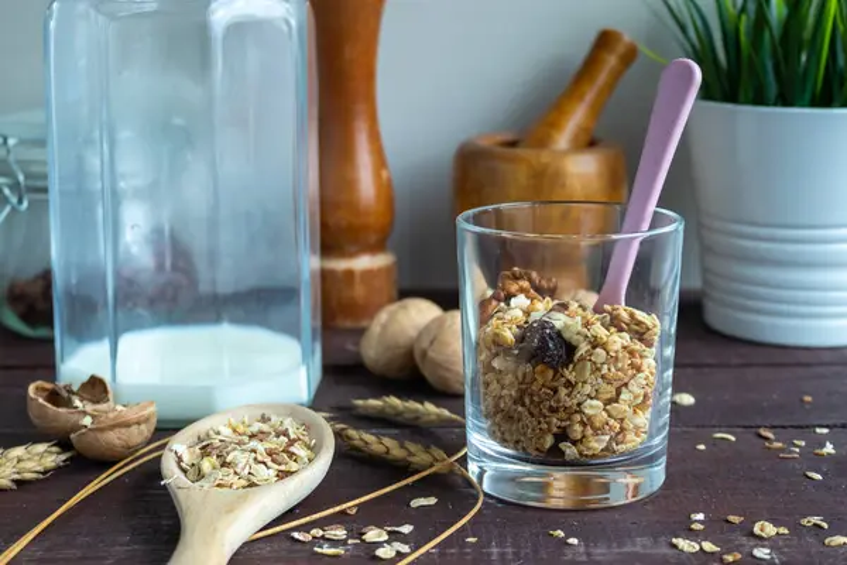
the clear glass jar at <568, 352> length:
0.10 m
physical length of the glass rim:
0.08 m
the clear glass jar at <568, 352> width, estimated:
0.07 m
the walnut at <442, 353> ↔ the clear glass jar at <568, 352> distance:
0.12 m
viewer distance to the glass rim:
0.59 m
